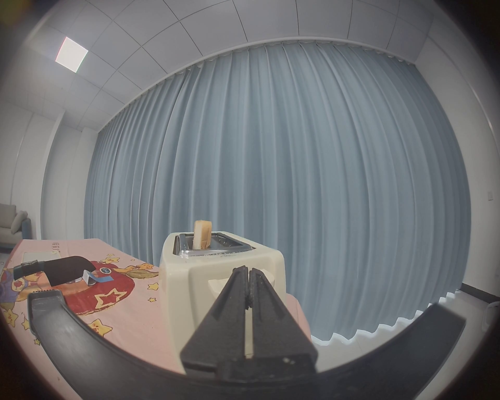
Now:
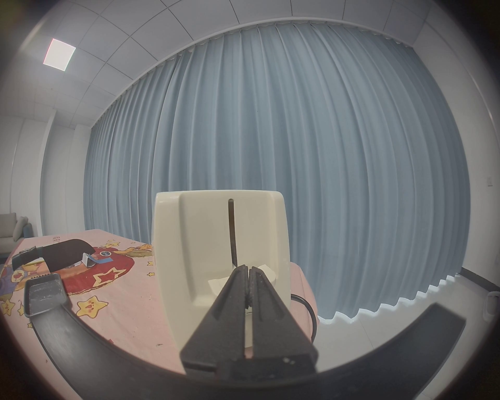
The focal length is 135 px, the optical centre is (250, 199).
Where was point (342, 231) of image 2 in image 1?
[342, 255]
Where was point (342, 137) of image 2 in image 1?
[345, 161]
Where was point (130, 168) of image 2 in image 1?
[134, 178]
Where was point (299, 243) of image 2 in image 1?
[299, 266]
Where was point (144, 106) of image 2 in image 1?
[152, 116]
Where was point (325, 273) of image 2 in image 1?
[323, 295]
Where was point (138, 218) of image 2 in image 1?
[138, 229]
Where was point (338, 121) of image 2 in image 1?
[342, 144]
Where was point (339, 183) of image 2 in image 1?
[341, 207]
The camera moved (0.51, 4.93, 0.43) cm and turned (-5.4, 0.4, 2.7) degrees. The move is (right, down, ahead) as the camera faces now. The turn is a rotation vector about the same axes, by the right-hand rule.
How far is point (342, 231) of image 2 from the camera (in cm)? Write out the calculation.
In image 1: (342, 255)
Lens distortion: too large to triangulate
Depth ≈ 66.5 cm
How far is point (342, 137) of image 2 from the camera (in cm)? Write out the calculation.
In image 1: (345, 161)
Lens distortion: too large to triangulate
Depth ≈ 64.4 cm
